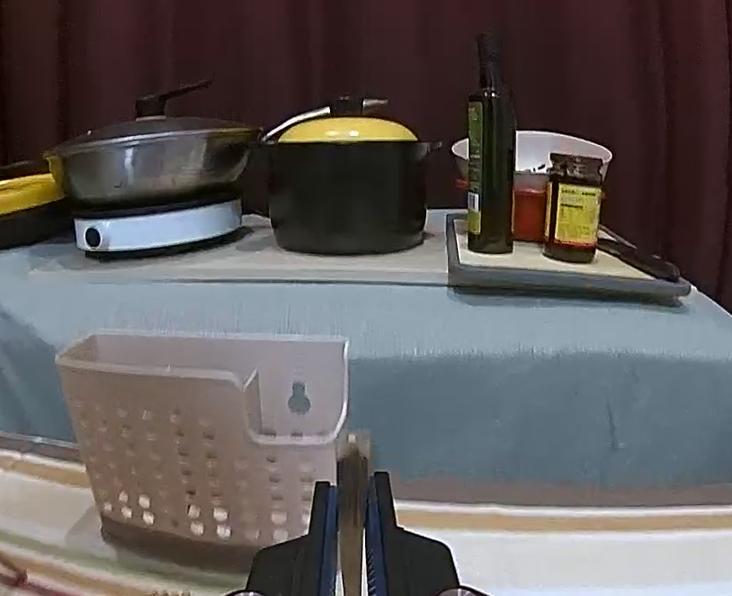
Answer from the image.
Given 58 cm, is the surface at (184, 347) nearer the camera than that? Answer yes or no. yes
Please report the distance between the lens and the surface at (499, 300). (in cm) Roughly 57.7 cm.
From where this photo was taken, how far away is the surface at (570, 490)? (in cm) The camera is 41.3 cm from the surface at (570, 490).
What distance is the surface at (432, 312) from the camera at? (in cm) Roughly 56.9 cm.
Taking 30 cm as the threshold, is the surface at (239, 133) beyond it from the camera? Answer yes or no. yes
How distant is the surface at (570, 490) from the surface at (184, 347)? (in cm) It comes to 32.1 cm.
